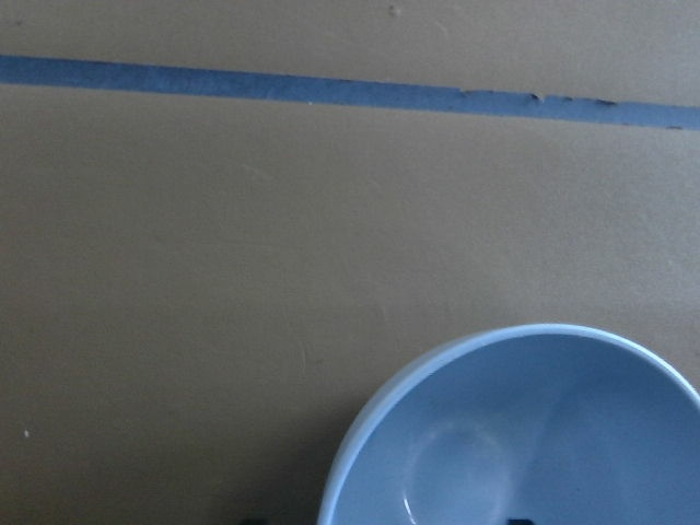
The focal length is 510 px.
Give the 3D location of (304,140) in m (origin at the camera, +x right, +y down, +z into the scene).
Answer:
(-0.017, -0.047, 0.190)

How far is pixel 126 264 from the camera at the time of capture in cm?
18.0

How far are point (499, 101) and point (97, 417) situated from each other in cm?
19.1

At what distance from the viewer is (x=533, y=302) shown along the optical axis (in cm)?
20.4

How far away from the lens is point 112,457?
180 millimetres

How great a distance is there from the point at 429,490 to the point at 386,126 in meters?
0.139

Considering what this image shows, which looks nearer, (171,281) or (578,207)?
(171,281)

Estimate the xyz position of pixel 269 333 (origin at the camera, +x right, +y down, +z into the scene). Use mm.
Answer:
(-30, 25, 188)

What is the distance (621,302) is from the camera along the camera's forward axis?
21.1 centimetres

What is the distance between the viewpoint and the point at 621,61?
21.0 cm

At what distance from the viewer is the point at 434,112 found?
7.77 inches

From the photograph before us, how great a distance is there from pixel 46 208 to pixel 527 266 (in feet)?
0.589

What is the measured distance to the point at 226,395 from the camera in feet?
0.609

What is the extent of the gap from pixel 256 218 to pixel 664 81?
179 millimetres

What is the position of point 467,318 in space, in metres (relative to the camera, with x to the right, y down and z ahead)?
(0.046, 0.021, 0.200)

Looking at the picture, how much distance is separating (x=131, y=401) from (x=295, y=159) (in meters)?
0.105

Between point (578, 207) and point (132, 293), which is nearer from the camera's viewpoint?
point (132, 293)

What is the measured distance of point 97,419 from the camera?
0.586 feet

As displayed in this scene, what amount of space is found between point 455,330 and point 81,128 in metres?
0.155

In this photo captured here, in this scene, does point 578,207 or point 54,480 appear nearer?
point 54,480

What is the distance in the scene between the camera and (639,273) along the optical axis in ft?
0.695
